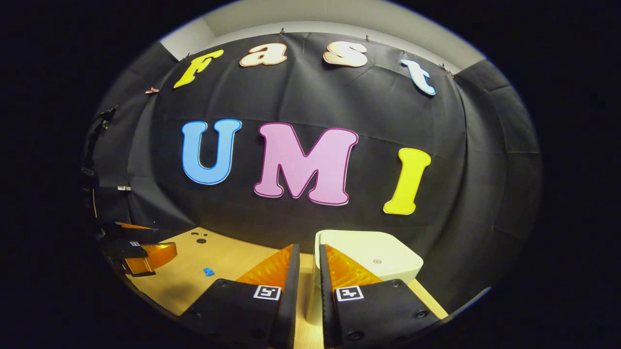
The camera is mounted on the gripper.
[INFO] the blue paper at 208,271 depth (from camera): 39cm
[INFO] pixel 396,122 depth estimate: 47cm
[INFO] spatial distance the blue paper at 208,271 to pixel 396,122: 95cm
